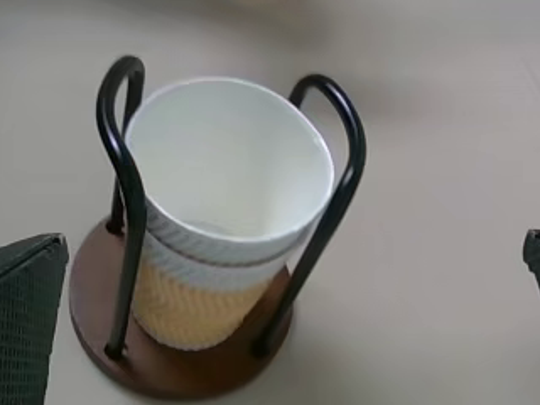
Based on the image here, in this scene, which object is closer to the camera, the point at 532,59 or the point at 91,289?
the point at 91,289

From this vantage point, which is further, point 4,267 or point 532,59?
point 532,59

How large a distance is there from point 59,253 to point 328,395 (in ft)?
0.73

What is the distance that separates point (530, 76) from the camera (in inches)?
18.84

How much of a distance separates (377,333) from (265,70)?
178 mm

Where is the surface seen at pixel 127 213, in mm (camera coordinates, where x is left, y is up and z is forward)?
(43, -3, 198)

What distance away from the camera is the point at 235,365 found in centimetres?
28.9

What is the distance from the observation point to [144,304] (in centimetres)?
25.5

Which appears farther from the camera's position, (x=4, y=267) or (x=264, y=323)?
(x=264, y=323)

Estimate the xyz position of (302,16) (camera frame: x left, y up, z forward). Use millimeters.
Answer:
(-22, 126, 451)

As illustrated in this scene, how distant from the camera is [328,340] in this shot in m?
0.32

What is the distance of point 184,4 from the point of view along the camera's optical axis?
0.43 metres

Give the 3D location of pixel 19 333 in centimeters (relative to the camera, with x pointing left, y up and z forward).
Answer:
(3.1, -1.6, 8.2)

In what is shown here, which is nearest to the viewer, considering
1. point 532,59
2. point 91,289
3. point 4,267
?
point 4,267

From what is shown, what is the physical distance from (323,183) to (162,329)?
0.09 m

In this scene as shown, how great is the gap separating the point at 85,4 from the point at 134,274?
0.25 meters

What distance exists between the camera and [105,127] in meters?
0.19

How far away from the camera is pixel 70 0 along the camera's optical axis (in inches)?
15.96

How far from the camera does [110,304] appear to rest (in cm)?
28.6

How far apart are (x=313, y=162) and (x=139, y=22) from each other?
22.7 cm

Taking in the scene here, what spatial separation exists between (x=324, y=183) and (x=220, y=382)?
111mm

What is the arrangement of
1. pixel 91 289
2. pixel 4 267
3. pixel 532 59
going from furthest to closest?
pixel 532 59 > pixel 91 289 > pixel 4 267

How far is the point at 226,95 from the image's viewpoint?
232 mm
